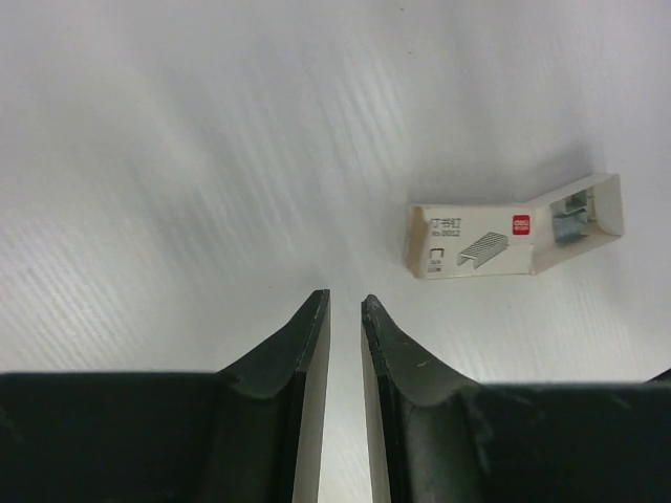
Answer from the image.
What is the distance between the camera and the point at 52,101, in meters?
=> approximately 0.136 meters
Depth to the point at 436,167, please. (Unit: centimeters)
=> approximately 17.4 centimeters
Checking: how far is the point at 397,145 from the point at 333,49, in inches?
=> approximately 1.7 inches
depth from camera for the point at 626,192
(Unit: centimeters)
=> approximately 20.2 centimeters
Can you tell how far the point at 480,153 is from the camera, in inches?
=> approximately 7.0 inches
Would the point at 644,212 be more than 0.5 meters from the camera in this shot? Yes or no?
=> no
